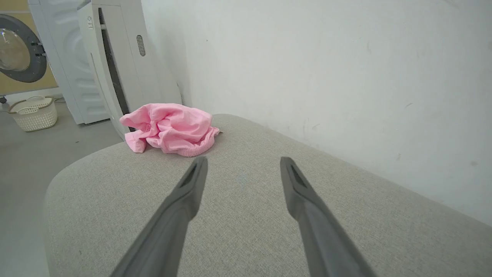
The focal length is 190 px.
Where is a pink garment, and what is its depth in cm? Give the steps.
Pixel: (173, 126)
Opposite edges: (167, 152), (171, 103)
Size in pixels = sqrt((171 - 167)^2 + (152 - 103)^2) = 49 px
Physical size ≈ 10.1 cm
Distance from the camera = focal length * physical size / size in pixels = 190 * 10.1 / 49 = 39.2 cm
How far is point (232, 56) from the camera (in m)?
0.729
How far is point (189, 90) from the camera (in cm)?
106.7
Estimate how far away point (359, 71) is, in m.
0.443
